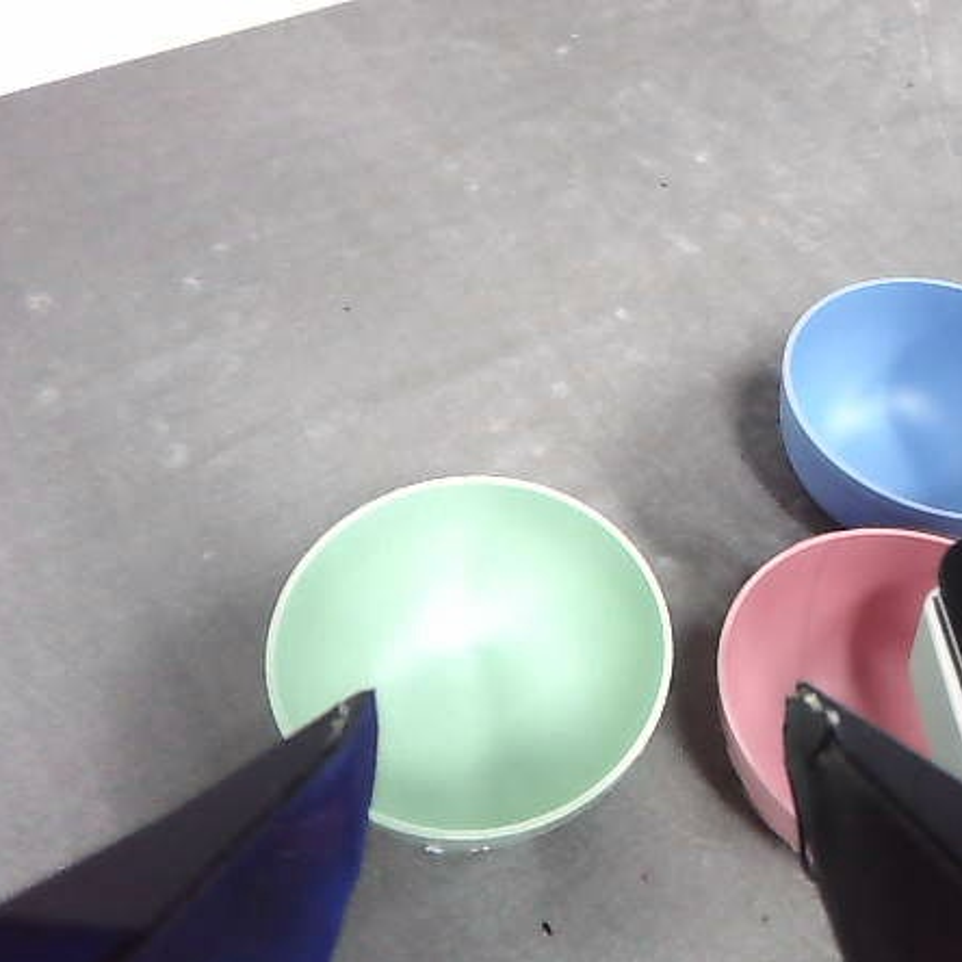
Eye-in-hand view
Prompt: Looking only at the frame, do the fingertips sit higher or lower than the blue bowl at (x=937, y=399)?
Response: lower

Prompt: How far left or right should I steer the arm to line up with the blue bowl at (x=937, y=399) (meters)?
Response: right 0.188 m

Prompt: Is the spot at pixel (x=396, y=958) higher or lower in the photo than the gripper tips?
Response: lower

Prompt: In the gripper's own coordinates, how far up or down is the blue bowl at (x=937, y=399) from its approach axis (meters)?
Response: down 0.051 m

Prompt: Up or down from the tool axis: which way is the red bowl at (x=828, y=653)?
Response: down

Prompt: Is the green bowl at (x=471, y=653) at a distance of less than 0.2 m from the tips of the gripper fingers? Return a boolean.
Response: false

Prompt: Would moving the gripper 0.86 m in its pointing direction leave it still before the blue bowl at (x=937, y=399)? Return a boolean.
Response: false

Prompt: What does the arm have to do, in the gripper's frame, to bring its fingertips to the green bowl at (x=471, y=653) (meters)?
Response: left 0.050 m, down 0.135 m and forward 0.272 m

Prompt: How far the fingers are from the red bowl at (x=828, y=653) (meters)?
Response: 0.336 m

